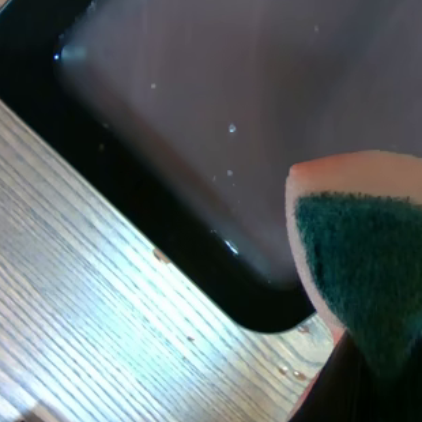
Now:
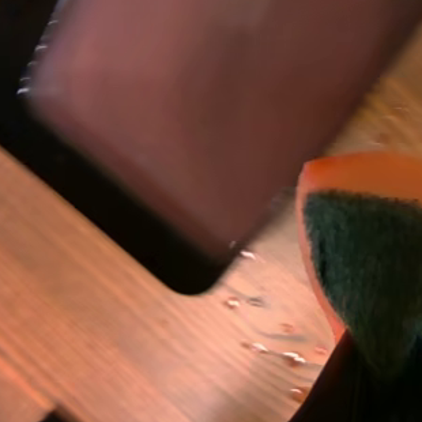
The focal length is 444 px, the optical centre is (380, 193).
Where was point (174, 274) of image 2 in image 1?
[235, 301]
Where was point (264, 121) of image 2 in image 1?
[363, 144]
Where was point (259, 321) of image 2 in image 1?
[303, 348]
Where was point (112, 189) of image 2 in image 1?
[158, 190]
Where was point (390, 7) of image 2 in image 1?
out of view
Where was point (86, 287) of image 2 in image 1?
[93, 291]
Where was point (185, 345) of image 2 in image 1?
[209, 364]
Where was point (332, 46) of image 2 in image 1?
out of view
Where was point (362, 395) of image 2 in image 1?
on the gripper
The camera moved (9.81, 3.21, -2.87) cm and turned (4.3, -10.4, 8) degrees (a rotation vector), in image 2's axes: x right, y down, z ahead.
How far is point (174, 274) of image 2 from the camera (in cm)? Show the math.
Same point in image 1: (235, 301)
Lens distortion: small
Without the rotation = (235, 301) rotated by (-4.3, 10.4, -8) degrees = (336, 346)
Parallax in x = 336 - 174 = 162 px
Pixels from centre = 336 - 380 = -44 px
Depth = (focal length × move right - pixels from centre × move ahead) / parallax = (444 × 9.81 - (-44) × (-2.87)) / 162 = (4355.64 - 126.28) / 162 = 4229.36 / 162 = 26.1 cm
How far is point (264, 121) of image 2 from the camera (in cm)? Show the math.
Same point in image 1: (363, 144)
Lens distortion: small
Without the rotation = (363, 144) rotated by (-4.3, 10.4, -8) degrees = (439, 174)
Parallax in x = 439 - 264 = 175 px
Pixels from centre = 439 - 380 = 59 px
Depth = (focal length × move right - pixels from centre × move ahead) / parallax = (444 × 9.81 - 59 × (-2.87)) / 175 = (4355.64 - (-169.33)) / 175 = 4524.97 / 175 = 25.9 cm
